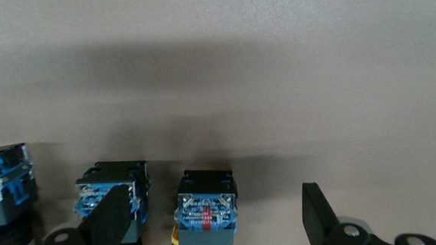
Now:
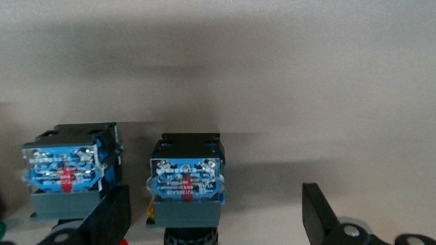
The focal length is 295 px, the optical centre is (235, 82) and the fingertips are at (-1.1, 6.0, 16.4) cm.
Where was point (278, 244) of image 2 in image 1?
out of view
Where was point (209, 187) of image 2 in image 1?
[225, 218]
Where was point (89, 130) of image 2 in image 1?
[126, 167]
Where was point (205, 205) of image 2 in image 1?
[221, 233]
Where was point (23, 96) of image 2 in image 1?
[70, 137]
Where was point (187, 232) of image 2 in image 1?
out of view
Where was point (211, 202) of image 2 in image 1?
[226, 231]
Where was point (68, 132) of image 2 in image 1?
[108, 169]
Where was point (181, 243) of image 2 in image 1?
out of view
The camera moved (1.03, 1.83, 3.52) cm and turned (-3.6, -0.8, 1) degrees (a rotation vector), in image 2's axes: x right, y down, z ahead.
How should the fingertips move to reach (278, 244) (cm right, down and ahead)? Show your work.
In image 1: out of view, so can't triangulate
Depth ≈ 18.2 cm
Right of the camera = (x − centre x) × depth ÷ focal length = (278 − 235) × 18.2 ÷ 295 = 2.7 cm
Down from the camera = (y − centre y) × depth ÷ focal length = (244 − 82) × 18.2 ÷ 295 = 10.0 cm
Offset = (right, down, depth) − fingertips = (2.7, 10.0, 18.2) − (-1.1, 6.0, 16.4) = (3.8, 4.0, 1.8) cm
Is that point where the fingertips would close? no
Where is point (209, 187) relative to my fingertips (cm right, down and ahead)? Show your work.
In image 1: (225, 218)
Lens distortion: small
Corrected for the turn = (225, 218) rotated by (3.6, 0.8, -1) degrees = (231, 196)
Parallax in x = 231 − 209 = 22 px
Pixels from centre = 231 − 235 = -4 px
Depth = (focal length × move right − pixels from centre × move ahead) ÷ parallax = (295 × 1.03 − (-4) × 3.52) ÷ 22 = (303.85 − (-14.08)) ÷ 22 = 317.93 ÷ 22 = 14.5 cm
Right of the camera = (x − centre x) × depth ÷ focal length = (209 − 235) × 14.5 ÷ 295 = -1.3 cm
Down from the camera = (y − centre y) × depth ÷ focal length = (187 − 82) × 14.5 ÷ 295 = 5.2 cm
Offset = (right, down, depth) − fingertips = (-1.3, 5.2, 14.5) − (-1.1, 6.0, 16.4) = (-0.2, -0.8, -1.9) cm
Is that point where the fingertips would close? yes
